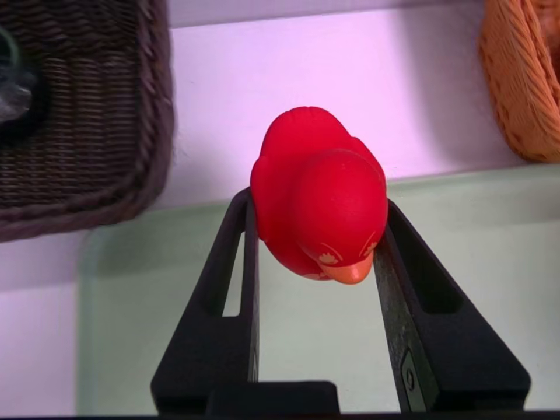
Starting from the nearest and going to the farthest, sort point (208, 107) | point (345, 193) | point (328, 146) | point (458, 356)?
point (458, 356) → point (345, 193) → point (328, 146) → point (208, 107)

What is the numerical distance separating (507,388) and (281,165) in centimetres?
7.7

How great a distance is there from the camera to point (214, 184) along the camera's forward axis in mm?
294

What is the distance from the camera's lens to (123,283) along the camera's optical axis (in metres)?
0.27

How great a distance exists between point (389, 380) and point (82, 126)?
29.6 centimetres

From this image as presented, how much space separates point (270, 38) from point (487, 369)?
0.33 metres

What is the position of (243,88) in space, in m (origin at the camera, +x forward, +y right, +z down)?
(0.320, -0.031, -0.103)

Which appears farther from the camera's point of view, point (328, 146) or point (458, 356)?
point (328, 146)

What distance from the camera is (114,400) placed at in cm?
24.6

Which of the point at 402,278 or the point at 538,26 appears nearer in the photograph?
the point at 402,278

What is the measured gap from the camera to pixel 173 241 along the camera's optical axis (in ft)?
0.91

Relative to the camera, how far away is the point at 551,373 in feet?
0.83

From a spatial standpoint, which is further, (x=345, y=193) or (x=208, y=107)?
(x=208, y=107)

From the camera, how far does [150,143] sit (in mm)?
214

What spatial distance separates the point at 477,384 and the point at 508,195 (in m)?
0.28

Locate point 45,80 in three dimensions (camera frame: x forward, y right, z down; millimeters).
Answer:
(294, -183, -102)

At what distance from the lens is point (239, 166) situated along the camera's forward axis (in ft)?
0.98

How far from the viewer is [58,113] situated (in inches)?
11.80

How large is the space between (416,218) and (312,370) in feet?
0.44

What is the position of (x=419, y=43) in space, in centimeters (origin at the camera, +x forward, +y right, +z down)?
(33.5, 12.5, -14.9)

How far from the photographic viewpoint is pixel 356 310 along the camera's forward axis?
0.868 ft

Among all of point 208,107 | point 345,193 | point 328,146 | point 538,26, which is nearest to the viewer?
point 345,193

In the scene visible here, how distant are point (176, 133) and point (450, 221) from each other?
227 millimetres
